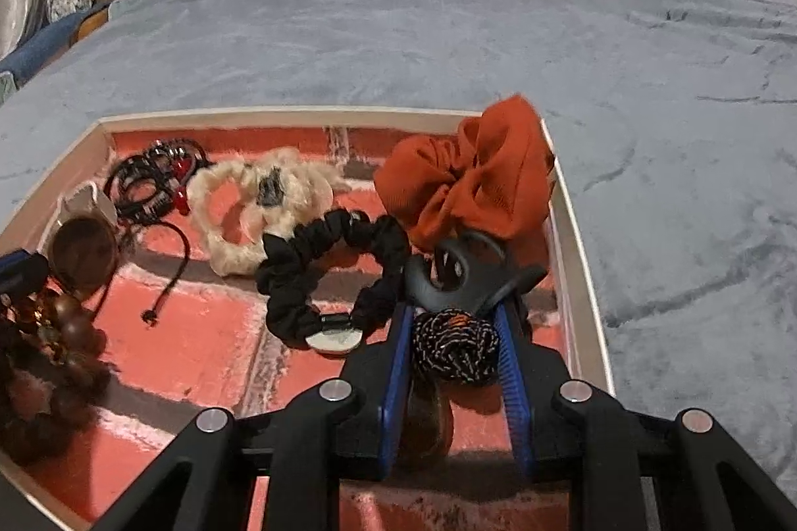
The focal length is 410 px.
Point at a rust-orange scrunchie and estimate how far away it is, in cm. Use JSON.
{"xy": [476, 185], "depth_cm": 16.5}
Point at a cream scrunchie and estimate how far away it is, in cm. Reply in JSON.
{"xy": [246, 218], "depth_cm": 17.9}
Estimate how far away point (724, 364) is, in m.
0.14
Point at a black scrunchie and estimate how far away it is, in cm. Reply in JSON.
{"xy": [318, 270], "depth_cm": 17.8}
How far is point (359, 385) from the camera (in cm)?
8.4
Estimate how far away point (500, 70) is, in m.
0.35
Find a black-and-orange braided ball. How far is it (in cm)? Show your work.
Position in the image: (457, 346)
Opposite edges: (454, 382), (457, 309)
Apparent size = sqrt((457 - 454)**2 + (382 - 309)**2) = 73 px
Real size ~ 2.2 cm
Distance from the camera = focal length * real size / apparent size = 410 * 2.2 / 73 = 12.4 cm
